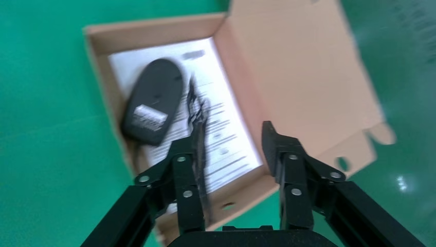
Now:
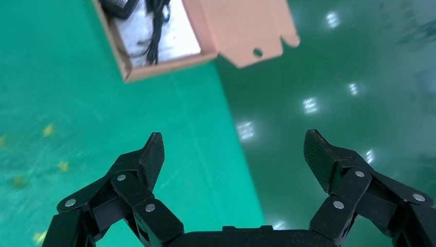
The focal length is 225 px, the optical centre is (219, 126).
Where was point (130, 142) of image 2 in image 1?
out of view
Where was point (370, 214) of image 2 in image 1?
on the gripper
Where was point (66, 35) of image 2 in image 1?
[81, 162]
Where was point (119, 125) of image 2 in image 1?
out of view
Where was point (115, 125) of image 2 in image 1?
out of view
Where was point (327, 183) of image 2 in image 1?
on the gripper
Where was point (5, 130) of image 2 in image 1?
out of view
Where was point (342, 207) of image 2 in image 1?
on the gripper
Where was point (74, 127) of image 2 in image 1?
out of view
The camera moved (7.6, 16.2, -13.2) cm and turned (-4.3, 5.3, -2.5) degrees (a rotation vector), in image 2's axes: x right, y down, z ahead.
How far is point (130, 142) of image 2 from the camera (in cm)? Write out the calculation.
In image 1: out of view, so can't triangulate
Estimated depth ≈ 39.2 cm
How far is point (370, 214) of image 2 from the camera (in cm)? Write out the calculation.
In image 1: it moves with the camera, so can't triangulate
Estimated depth ≈ 9.9 cm
